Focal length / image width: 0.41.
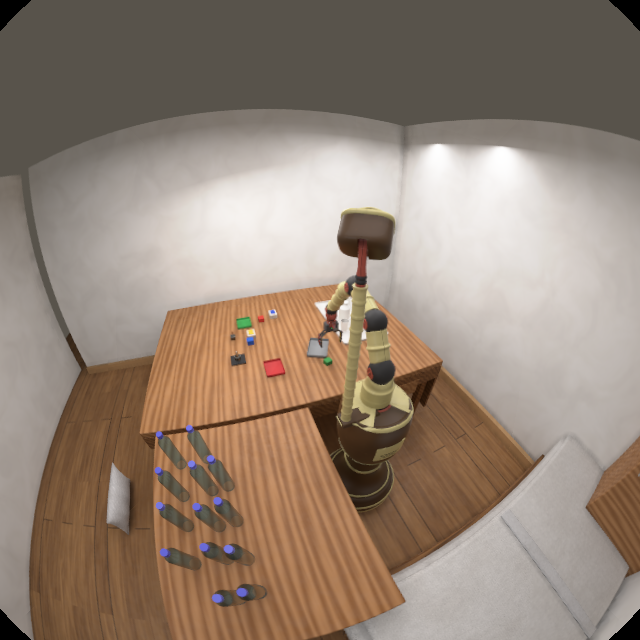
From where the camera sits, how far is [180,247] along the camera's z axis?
7.630ft

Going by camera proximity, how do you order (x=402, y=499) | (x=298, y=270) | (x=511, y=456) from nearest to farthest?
(x=402, y=499)
(x=511, y=456)
(x=298, y=270)

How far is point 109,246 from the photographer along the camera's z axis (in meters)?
1.99

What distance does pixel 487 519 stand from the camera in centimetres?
94.5

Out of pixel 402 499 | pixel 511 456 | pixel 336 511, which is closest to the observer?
pixel 336 511

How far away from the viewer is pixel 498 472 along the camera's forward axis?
5.276ft

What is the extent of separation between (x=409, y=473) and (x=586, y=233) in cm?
222.3

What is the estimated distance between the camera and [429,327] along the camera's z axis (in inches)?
113.52

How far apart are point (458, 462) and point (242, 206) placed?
10.255ft

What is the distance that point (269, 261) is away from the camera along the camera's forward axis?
2.77 m

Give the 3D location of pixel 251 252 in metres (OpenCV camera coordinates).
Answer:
(-0.730, -0.719, 2.641)

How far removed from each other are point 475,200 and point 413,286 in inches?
53.59

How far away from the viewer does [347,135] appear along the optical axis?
90.62 inches

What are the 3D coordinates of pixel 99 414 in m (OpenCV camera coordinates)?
(-2.408, 1.032, 1.981)

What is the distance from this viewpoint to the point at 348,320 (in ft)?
7.06

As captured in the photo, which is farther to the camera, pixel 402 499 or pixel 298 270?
pixel 298 270

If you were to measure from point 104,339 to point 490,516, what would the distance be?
399.7 centimetres

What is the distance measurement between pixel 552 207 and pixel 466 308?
1304 millimetres

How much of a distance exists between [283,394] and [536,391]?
2.04m

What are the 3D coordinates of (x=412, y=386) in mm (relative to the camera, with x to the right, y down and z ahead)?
(711, 511, 1867)

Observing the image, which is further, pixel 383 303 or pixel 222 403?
pixel 383 303

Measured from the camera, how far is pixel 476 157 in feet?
5.59

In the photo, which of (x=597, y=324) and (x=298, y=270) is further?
(x=298, y=270)
